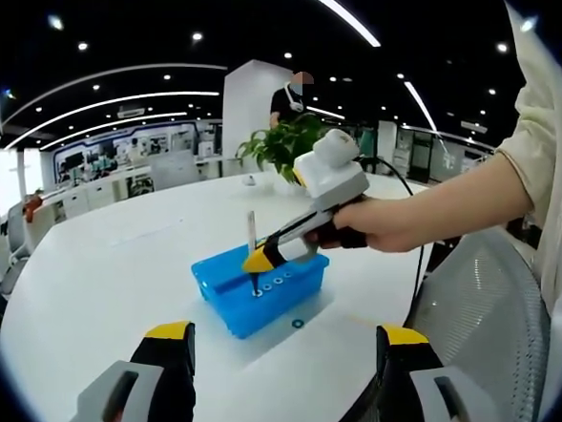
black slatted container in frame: No
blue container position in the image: (x=248, y=314)
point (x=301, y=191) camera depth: 83.4 cm
